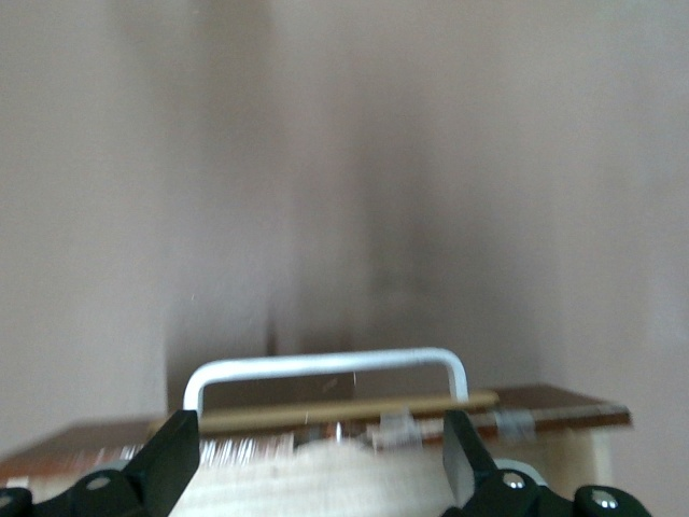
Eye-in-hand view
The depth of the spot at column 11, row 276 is 36.9 centimeters.
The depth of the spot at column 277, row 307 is 39.3 centimeters.
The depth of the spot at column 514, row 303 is 42.0 centimeters.
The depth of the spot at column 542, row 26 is 44.9 centimeters.
